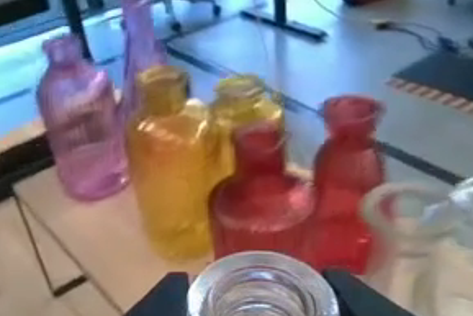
When the red vase @ 261,202 is spotted before the yellow vase @ 172,135 during a straight side-to-side glance across the photo, toward which side, right or left, is the glance moving?
left

If this photo were flipped upside down, would the red vase @ 261,202 appear below the yellow vase @ 172,135?
no

Turn the image a quarter turn counterclockwise. Which of the red vase @ 261,202 or the pink vase @ 74,90 would then be further left?
the pink vase

If this photo were mirrored by mistake, on which side of the pink vase @ 74,90 would the red vase @ 261,202 appear, left or right?
left

If the arm must grab whichever item is horizontally nearer the left edge of the image, which does it take, the pink vase @ 74,90 or the yellow vase @ 172,135?
the pink vase

